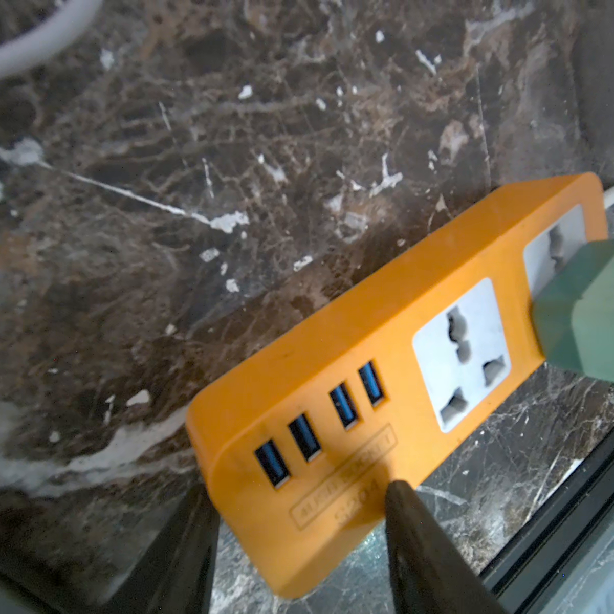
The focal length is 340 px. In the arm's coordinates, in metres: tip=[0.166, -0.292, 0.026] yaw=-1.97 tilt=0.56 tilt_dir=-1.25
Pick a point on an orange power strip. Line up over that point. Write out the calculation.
Orange power strip: at (354, 403)
Going straight down, the gripper lands at: (297, 501)
Error right in the image ≈ 0.012 m
Error up in the image ≈ 0.028 m
Image right, in the arm's axes = (cos(yaw), sin(yaw)) = (cos(-1.97), sin(-1.97)) = (-0.389, -0.921)
Image up, in the arm's axes = (-sin(yaw), cos(yaw)) = (0.921, -0.389)
Move = error right × image right + error up × image up = 0.012 × (-0.389, -0.921) + 0.028 × (0.921, -0.389) = (0.021, -0.022) m
Goal = tip + move = (0.166, -0.292) + (0.021, -0.022) = (0.187, -0.314) m
Length of the move = √(0.021² + (-0.022)²) = 0.030 m
Lined up before moving (within 0.02 m)? 0.030 ≥ 0.02, so no
